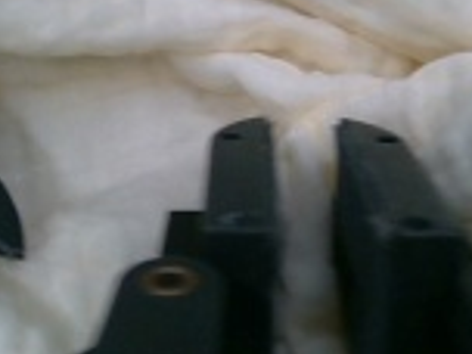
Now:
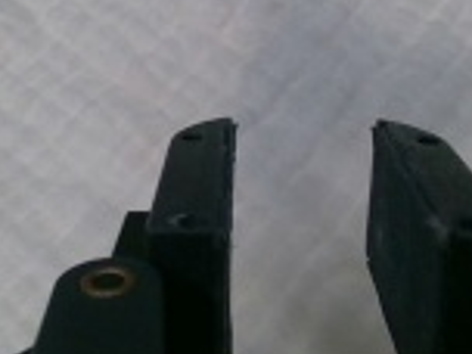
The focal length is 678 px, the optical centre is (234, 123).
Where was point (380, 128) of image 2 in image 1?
on the gripper
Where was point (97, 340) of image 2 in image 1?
on the gripper
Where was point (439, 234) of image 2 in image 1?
on the gripper
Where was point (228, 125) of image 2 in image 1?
on the gripper
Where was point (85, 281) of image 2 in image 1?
on the gripper
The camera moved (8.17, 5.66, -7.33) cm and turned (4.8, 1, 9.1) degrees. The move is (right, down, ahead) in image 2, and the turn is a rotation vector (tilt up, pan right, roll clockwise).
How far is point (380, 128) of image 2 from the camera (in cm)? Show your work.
Same point in image 1: it moves with the camera, so can't triangulate
Depth by eye: about 9.9 cm
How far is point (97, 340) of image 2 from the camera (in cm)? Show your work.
Same point in image 1: it moves with the camera, so can't triangulate
Depth by eye: about 6.1 cm
